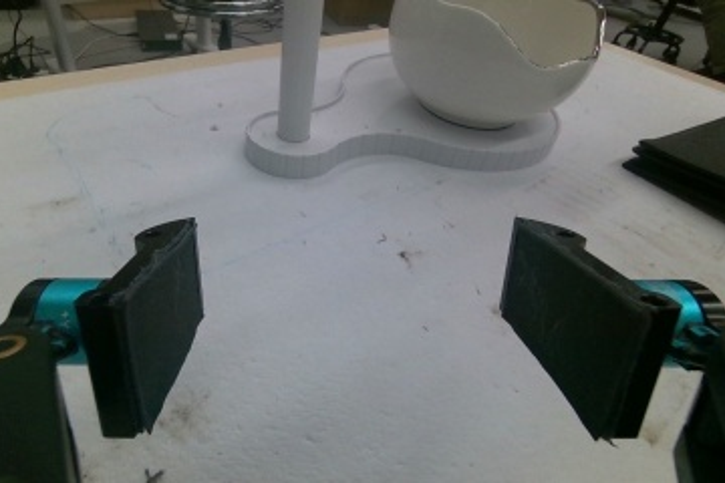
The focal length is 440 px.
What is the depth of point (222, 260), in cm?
20.6
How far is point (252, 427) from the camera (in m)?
0.15
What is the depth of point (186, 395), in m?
0.16
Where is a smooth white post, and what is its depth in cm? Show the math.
Location: (301, 85)
Endpoints: (282, 69), (314, 72)
Apparent size = sqrt((314 - 282)^2 + (72 - 69)^2) = 32 px
True size: about 1.8 cm
Depth = focal length * true size / apparent size = 440 * 1.8 / 32 = 24.8 cm
